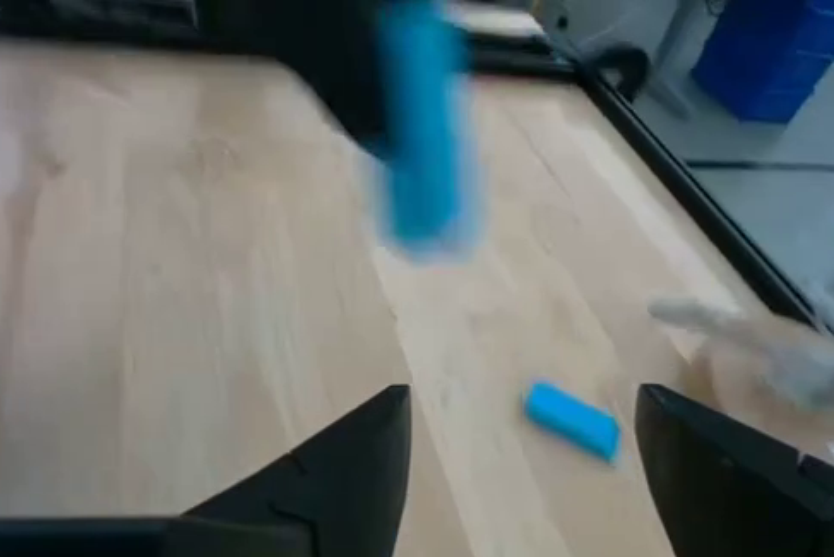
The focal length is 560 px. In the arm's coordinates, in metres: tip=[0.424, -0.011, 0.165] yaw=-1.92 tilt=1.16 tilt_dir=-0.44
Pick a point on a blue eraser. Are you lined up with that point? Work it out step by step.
Blue eraser: pixel (557, 410)
Going straight down, the gripper lands: below the picture
Offset right in the picture: about 0.071 m
Offset up in the picture: about 0.115 m
Picture right, in the arm's axes = (cos(yaw), sin(yaw)) = (cos(-1.92), sin(-1.92)) = (-0.342, -0.940)
Picture up, in the arm's axes = (-sin(yaw), cos(yaw)) = (0.940, -0.342)
Move = offset right * picture right + offset up * picture up = 0.071 * (-0.342, -0.940) + 0.115 * (0.940, -0.342) = (0.084, -0.106) m
Goal = tip + move = (0.424, -0.011) + (0.084, -0.106) = (0.508, -0.117) m
Length of the move = sqrt(0.084^2 + (-0.106)^2) = 0.135 m
Lined up (within 0.02 m)? 0.135 >= 0.02, so no
